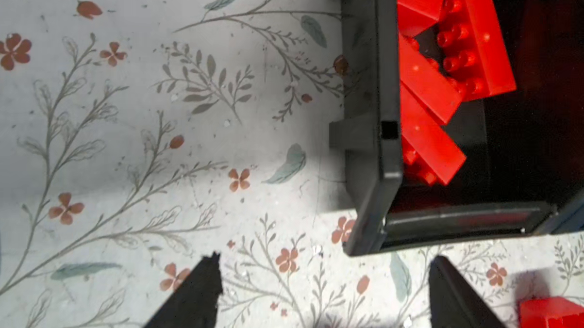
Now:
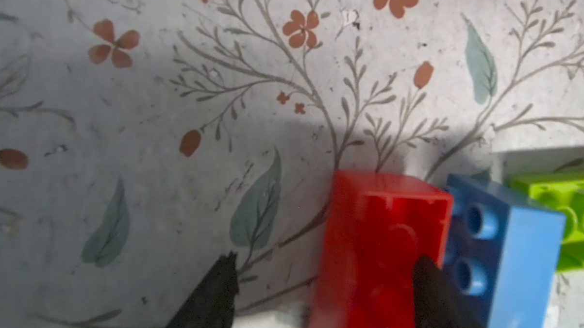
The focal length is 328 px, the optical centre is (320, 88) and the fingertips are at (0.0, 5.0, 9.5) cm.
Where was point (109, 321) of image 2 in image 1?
out of view
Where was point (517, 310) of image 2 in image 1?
out of view
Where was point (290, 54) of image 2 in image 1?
[279, 276]
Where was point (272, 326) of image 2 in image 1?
out of view
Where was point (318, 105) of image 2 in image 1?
[295, 309]
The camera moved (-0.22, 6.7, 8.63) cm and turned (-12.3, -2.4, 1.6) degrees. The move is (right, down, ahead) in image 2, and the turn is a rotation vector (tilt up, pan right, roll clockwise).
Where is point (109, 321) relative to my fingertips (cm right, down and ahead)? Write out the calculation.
In image 1: out of view, so can't triangulate
Estimated depth ≈ 10.2 cm
Right of the camera ≈ -6.6 cm
Down from the camera ≈ 6.8 cm
Offset = (right, down, depth) − fingertips = (-6.6, 6.8, 10.2) − (0.0, 5.0, 9.5) = (-6.6, 1.8, 0.7) cm
Between the fingers? no
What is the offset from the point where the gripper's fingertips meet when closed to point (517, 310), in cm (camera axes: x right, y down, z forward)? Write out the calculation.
In image 1: out of view, so can't triangulate
Estimated depth ≈ 9.4 cm
Right of the camera ≈ 5.6 cm
Down from the camera ≈ 6.0 cm
Offset = (right, down, depth) − fingertips = (5.6, 6.0, 9.4) − (0.0, 5.0, 9.5) = (5.6, 1.0, -0.1) cm
Between the fingers? no
